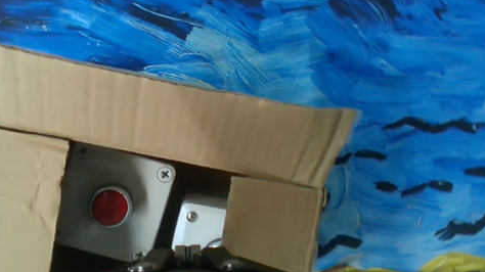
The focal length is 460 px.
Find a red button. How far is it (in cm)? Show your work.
Location: (109, 204)
Edge pixels: (91, 208), (130, 208)
Apparent size = 130 − 91 = 39 px
Actual size ≈ 2.6 cm
Depth = focal length × actual size / apparent size = 460 × 2.6 / 39 = 30.7 cm
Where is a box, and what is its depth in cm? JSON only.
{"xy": [55, 101], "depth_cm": 25.3}
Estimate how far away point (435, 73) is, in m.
0.41
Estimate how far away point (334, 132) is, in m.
0.24
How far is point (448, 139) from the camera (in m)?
0.42
